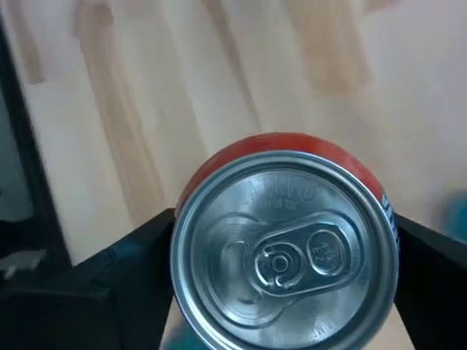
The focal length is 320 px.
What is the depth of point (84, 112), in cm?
26.5
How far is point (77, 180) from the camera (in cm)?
26.6
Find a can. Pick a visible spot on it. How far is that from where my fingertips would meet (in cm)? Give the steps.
Where the fingertips would meet: pixel (287, 227), depth ~ 10.9 cm
Can: pixel (284, 246), depth ~ 7.7 cm
Forward = object depth - fingertip depth = 7.7 - 10.9 = -3.2 cm
Right of the fingertips ~ -0.4 cm
Down from the fingertips ~ -0.1 cm
Straight-line distance = sqrt(forward**2 + right**2 + down**2) = sqrt((-3.2)**2 + (-0.4)**2 + (-0.1)**2) = 3.2 cm
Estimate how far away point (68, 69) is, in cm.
26.7
